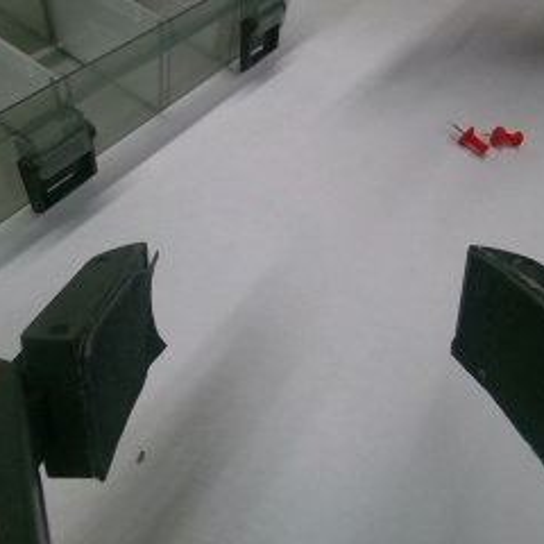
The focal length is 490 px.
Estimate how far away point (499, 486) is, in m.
0.147
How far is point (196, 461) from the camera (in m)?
0.136
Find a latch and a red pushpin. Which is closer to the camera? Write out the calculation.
Latch: at (57, 153), depth ≈ 15.3 cm
Red pushpin: at (470, 141), depth ≈ 22.8 cm
Depths: 15.3 < 22.8
Closer: latch
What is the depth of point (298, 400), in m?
0.151
